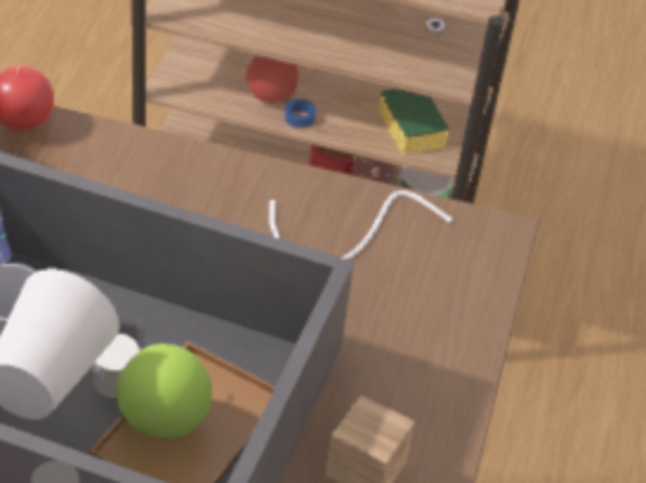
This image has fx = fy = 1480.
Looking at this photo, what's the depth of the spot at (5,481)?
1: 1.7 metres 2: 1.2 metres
2
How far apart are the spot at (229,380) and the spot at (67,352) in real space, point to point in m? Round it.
0.2 metres.
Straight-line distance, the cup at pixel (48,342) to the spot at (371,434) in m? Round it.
0.3 metres.
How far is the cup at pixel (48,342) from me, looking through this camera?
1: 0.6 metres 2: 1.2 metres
2
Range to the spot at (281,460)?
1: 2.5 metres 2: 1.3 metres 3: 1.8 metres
2
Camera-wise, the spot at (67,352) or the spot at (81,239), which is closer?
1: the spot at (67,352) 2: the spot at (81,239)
1
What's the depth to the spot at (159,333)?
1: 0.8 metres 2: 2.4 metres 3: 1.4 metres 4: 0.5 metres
3
